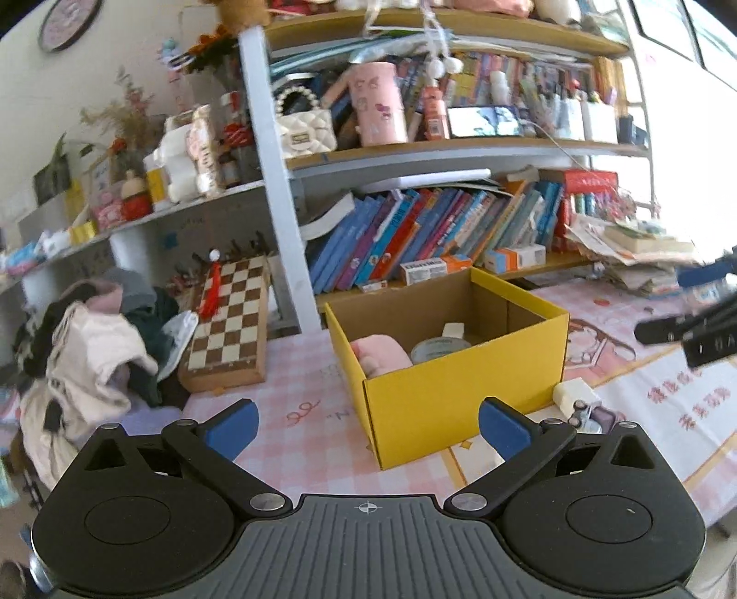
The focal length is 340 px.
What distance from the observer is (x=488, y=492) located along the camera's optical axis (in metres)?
0.062

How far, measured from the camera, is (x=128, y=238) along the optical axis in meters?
0.654

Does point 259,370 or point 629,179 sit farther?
point 629,179

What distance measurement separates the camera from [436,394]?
1.014 feet

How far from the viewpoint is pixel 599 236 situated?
2.116 feet

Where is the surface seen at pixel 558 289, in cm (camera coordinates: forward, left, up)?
(66.5, -40.8, 6.2)

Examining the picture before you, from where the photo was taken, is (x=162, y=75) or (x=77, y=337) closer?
(x=77, y=337)

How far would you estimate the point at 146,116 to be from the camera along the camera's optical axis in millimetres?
606

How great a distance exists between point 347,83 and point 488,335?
52.8cm

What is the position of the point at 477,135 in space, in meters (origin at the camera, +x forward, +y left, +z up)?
(0.591, -0.214, 0.362)

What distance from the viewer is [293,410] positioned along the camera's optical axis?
448 mm

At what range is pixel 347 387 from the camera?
459 mm

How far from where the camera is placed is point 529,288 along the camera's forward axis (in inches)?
28.62

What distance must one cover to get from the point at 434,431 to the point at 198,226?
0.818 m

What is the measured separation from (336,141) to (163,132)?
0.414 metres

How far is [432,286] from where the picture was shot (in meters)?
0.504

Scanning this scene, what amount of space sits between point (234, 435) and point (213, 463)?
40mm

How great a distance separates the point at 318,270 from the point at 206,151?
338 mm

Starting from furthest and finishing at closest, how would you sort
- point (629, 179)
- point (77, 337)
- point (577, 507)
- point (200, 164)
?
point (629, 179) → point (200, 164) → point (77, 337) → point (577, 507)

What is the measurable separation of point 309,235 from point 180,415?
0.403m

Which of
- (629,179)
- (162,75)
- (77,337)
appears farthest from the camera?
(629,179)

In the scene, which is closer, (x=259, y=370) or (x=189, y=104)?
(x=259, y=370)

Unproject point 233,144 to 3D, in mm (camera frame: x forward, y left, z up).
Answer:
(616, 286, 364)
